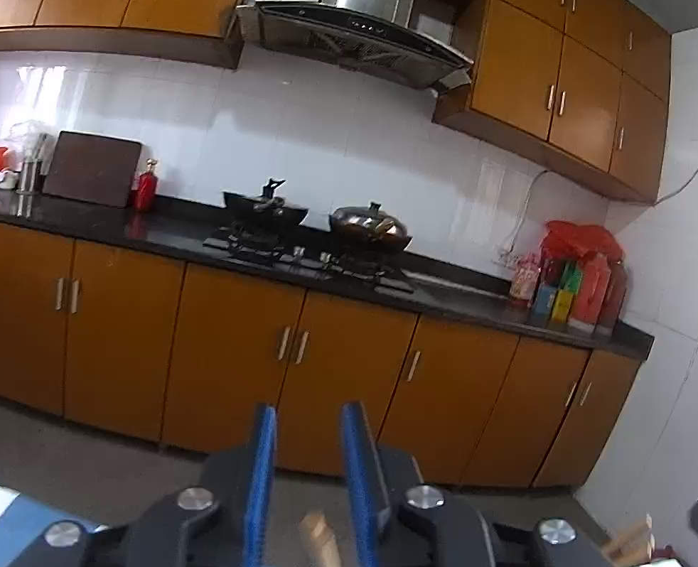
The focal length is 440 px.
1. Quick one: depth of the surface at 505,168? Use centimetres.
It's 192.7 cm away.
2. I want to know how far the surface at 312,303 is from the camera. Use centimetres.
Approximately 132.5 cm.
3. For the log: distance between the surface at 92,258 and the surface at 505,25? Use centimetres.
It's about 171.7 cm.
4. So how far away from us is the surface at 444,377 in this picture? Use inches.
I'd estimate 57.3 in.
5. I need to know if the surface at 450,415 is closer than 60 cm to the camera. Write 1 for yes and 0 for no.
0
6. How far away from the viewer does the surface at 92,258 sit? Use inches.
Roughly 46.1 in from the viewpoint.
